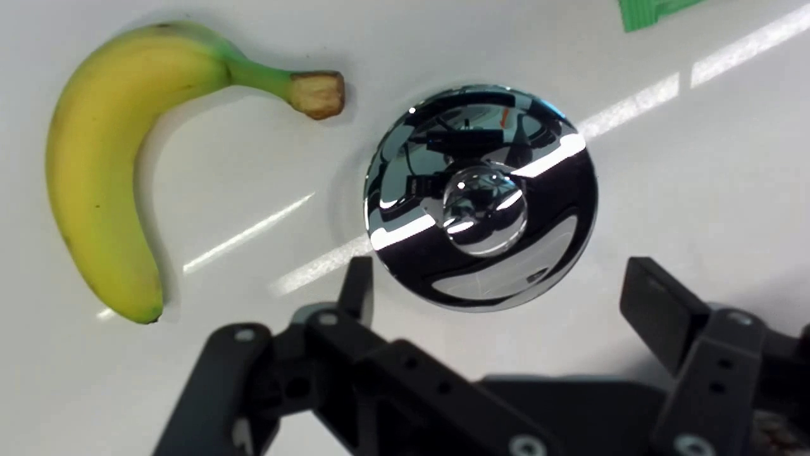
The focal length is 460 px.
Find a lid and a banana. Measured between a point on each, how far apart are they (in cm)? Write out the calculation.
Lid: at (482, 178), depth ≈ 22.4 cm
Banana: at (167, 62), depth ≈ 22.6 cm
Difference in the image plane ≈ 16.3 cm
Depth difference = 22.6 - 22.4 = 0.2 cm
Total distance = sqrt(difference in the image plane^2 + depth difference^2) = sqrt(16.3^2 + 0.2^2) = 16.3 cm
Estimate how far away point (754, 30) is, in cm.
23.5
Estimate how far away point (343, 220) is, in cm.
27.5
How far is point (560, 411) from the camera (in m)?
0.087
